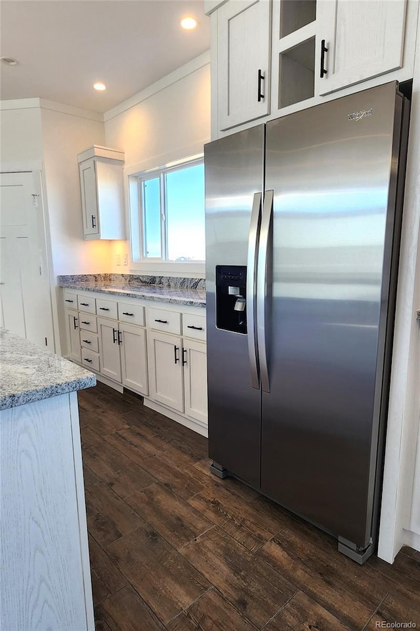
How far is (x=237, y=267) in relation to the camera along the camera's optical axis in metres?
1.79

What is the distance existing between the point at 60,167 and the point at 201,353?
2.84 meters

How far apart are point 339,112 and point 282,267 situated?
61 cm

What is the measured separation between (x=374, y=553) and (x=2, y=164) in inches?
178

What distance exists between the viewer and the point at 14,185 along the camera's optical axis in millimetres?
3957

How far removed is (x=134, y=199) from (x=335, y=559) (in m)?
3.57

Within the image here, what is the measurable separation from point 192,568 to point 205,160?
1.86 metres

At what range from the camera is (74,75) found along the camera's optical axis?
3209 mm

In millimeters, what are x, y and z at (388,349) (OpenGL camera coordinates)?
(689, -130, -1437)

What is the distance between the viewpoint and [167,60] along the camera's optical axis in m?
2.97

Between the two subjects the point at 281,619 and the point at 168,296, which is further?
the point at 168,296

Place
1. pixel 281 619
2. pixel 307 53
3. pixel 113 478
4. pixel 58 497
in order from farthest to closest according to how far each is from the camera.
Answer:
pixel 113 478 → pixel 307 53 → pixel 281 619 → pixel 58 497

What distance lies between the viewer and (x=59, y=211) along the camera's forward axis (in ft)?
13.1

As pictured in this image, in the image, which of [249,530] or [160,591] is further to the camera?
[249,530]

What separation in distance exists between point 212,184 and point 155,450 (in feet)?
5.52

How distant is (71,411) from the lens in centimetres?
103

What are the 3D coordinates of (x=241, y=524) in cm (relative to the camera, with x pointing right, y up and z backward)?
(15, -99, -177)

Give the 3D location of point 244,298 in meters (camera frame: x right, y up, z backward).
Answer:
(0.17, 0.08, -1.82)

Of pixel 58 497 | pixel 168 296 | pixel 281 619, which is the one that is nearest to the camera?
pixel 58 497

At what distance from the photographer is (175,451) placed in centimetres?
243

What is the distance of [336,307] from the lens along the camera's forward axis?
4.71 ft

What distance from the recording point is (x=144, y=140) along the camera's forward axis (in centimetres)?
364

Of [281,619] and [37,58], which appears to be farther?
[37,58]
